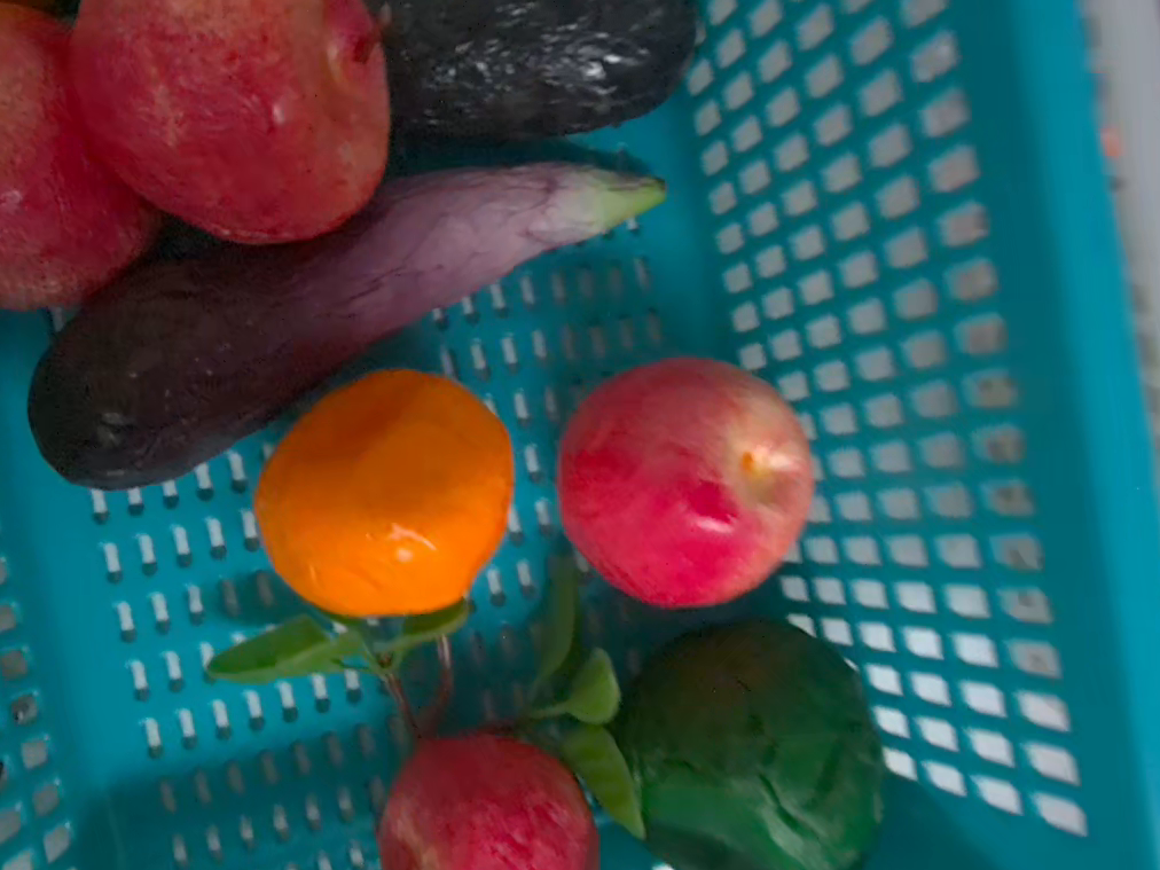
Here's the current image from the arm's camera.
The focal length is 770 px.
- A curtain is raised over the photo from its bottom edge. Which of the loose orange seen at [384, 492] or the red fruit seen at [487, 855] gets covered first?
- the red fruit
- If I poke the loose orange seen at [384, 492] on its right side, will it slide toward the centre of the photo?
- no
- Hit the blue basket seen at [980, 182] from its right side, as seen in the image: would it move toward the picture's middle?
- yes
